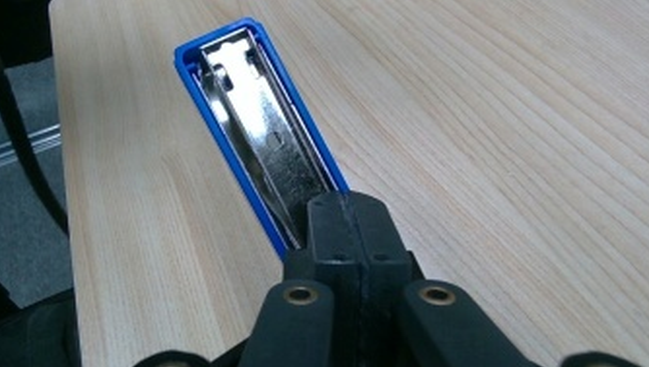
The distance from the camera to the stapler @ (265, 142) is 9.8 centimetres.
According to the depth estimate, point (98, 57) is 28.0 centimetres from the camera.
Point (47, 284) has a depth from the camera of 89.5 centimetres.
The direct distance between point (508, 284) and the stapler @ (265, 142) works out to 11.4 centimetres.
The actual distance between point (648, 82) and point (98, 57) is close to 32.4 centimetres.
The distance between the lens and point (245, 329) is 15.7 centimetres.
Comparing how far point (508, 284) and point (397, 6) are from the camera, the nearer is point (508, 284).
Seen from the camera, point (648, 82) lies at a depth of 22.2 centimetres.
